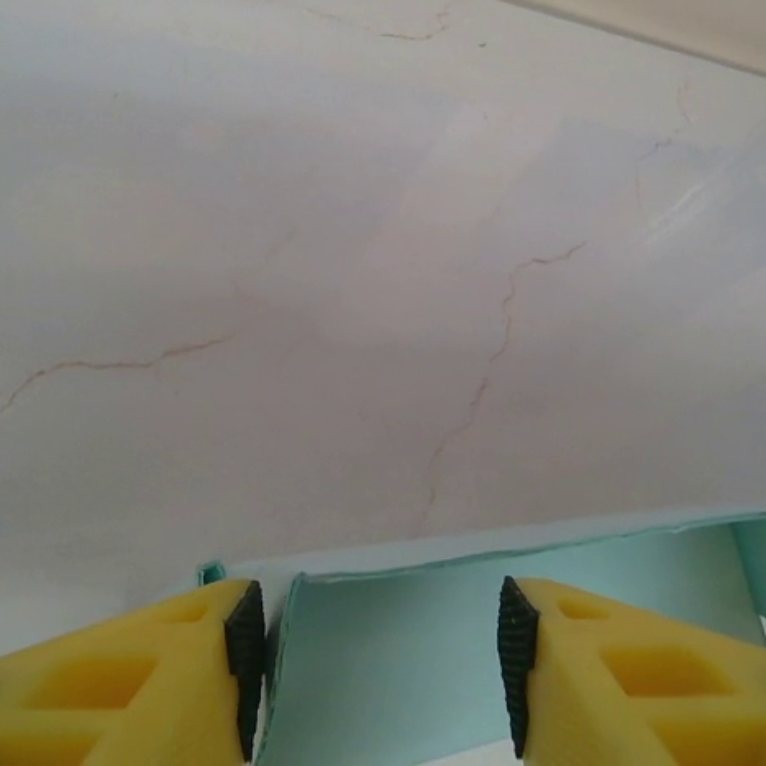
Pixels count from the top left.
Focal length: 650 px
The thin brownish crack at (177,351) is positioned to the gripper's left.
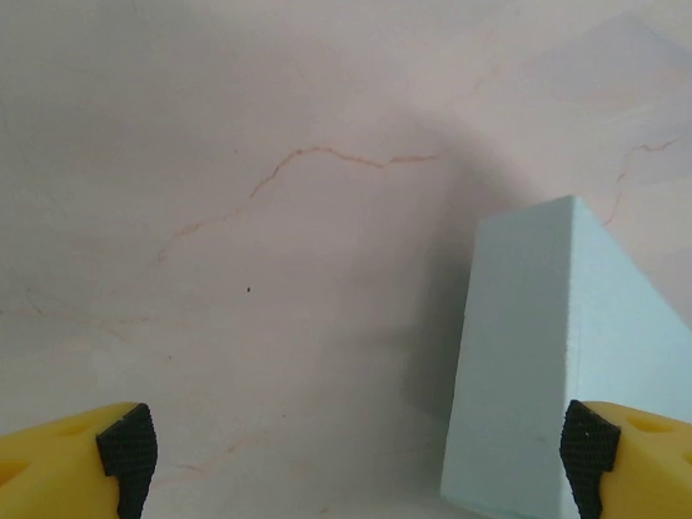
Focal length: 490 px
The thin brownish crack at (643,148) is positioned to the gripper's right.
